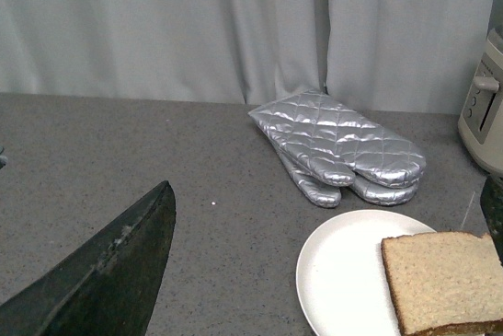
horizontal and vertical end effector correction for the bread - right: 15 cm / down: 26 cm
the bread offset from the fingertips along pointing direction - 16 cm
